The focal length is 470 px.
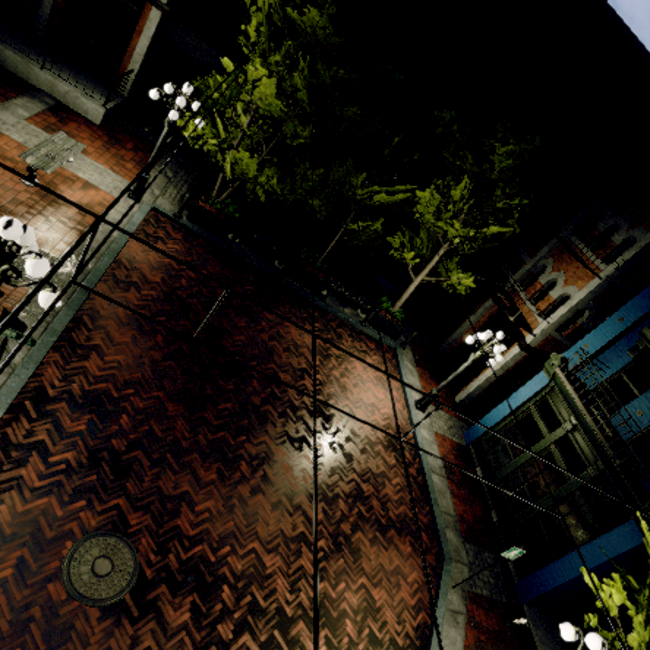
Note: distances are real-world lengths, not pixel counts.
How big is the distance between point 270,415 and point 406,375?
22.2 feet

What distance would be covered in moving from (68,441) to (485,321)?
15.3 metres

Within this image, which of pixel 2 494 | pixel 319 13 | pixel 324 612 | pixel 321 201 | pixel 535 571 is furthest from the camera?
pixel 321 201

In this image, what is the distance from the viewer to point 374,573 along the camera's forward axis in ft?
31.7

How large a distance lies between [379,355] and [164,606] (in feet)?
36.5

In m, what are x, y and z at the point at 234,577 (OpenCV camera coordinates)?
(-1.51, 4.25, 7.86)

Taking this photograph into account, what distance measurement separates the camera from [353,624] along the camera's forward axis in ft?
28.0

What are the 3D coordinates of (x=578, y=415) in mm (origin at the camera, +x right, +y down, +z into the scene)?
(6882, 2449, 12534)

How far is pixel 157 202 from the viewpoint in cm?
1457

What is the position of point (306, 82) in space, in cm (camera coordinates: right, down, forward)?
(-49, -664, 1295)

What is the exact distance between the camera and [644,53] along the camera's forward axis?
775 inches

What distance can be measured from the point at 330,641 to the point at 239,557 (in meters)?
2.14

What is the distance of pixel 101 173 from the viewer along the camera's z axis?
1385 centimetres

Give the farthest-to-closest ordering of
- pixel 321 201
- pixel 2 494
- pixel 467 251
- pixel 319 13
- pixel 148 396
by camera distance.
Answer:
pixel 321 201 → pixel 467 251 → pixel 319 13 → pixel 148 396 → pixel 2 494

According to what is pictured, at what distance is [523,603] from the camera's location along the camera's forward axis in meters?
11.5

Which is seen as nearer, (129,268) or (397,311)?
(129,268)

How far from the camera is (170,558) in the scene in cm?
745

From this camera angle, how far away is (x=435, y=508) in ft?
39.8

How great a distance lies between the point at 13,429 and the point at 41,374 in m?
1.23

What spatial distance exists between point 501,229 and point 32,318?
13.0m

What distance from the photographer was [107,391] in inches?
352

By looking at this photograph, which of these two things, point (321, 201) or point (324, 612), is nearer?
point (324, 612)

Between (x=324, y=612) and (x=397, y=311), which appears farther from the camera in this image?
(x=397, y=311)
